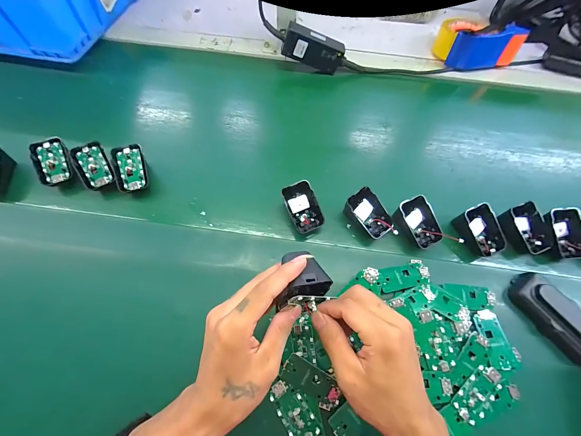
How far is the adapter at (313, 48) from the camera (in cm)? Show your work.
Opposite edges: (285, 36), (342, 61)
Actual size ≈ 12.1 cm
Size in pixels = √((342 - 285)² + (61 - 36)²) = 62 px
Focal length ≈ 270 px
Depth = focal length × actual size / size in pixels = 270 × 12.1 / 62 = 52.7 cm
